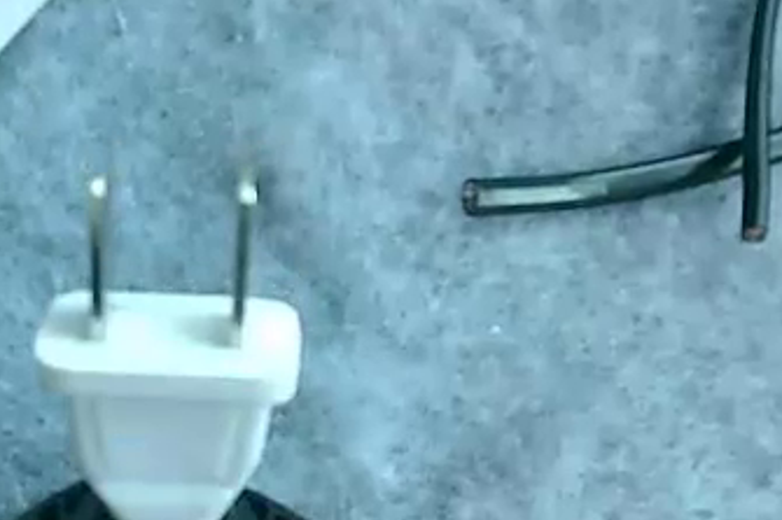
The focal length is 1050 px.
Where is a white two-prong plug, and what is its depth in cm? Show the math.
Pixel: (176, 381)
Opposite edges: (73, 435), (300, 358)
Apparent size = sqrt((300 - 73)^2 + (435 - 358)^2) = 240 px
True size: about 2.4 cm
Distance = focal length * true size / apparent size = 1050 * 2.4 / 240 = 10.5 cm
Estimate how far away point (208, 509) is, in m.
0.110
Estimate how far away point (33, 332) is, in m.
0.136
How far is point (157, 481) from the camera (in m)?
0.109
